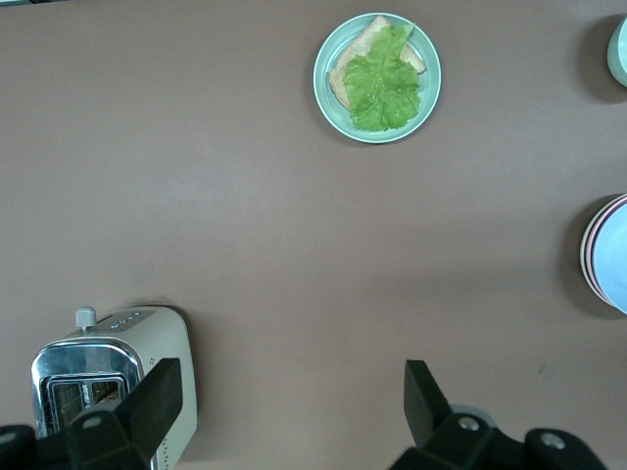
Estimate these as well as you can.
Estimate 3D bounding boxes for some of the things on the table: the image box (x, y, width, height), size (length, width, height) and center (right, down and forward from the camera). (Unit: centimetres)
- mint green plate: [314, 13, 128, 130]; [19.8, 19.7, 2.0]; [10.0, -24.8, 60.8] cm

